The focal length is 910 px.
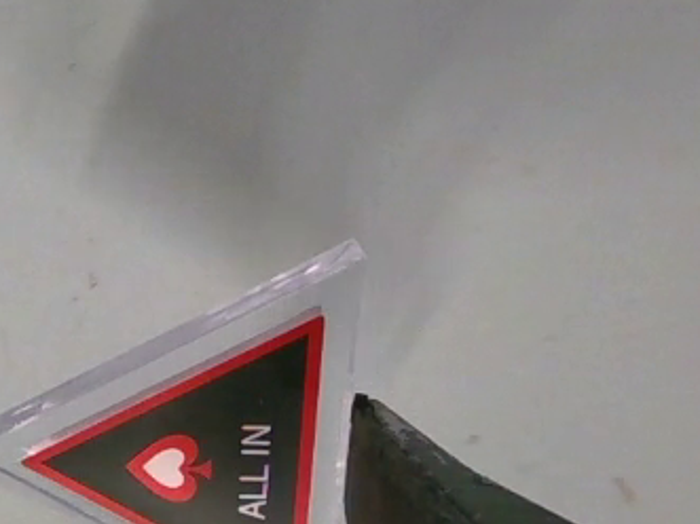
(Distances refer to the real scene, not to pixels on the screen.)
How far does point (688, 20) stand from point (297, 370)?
109mm

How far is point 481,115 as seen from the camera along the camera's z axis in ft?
0.620

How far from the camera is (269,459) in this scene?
0.464 feet

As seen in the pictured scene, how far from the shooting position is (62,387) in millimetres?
182

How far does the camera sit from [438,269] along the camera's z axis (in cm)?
19.4

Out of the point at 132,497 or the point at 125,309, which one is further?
the point at 125,309

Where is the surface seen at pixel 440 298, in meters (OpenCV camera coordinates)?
(0.017, 0.008, 0.195)

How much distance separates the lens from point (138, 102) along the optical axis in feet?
0.577

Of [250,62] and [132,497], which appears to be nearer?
[132,497]

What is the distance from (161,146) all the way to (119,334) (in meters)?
0.040

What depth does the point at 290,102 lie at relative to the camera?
0.181 metres

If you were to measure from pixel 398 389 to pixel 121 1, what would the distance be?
9.8 centimetres

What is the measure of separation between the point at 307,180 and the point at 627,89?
0.210 ft

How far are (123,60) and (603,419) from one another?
0.126 m

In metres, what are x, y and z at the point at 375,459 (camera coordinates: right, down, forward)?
(0.003, 0.027, 0.126)

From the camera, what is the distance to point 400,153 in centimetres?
18.7

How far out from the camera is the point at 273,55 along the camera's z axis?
179mm

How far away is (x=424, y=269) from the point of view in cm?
19.3

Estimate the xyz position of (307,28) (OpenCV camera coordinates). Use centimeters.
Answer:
(-0.9, -4.5, 17.9)

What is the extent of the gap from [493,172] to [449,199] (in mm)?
10
